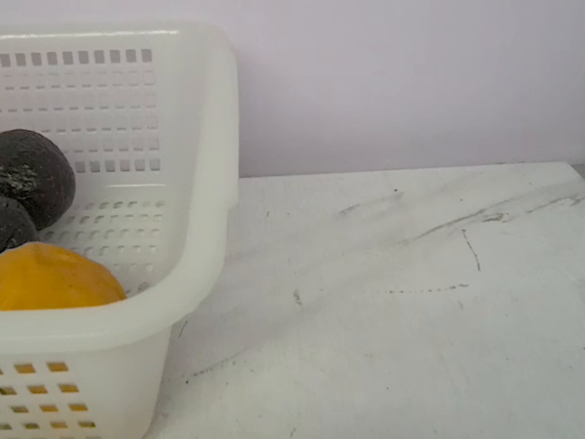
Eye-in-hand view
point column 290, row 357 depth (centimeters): 28
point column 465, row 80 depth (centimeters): 42
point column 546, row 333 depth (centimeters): 30
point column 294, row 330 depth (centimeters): 29
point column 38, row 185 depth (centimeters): 31
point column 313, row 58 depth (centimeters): 39
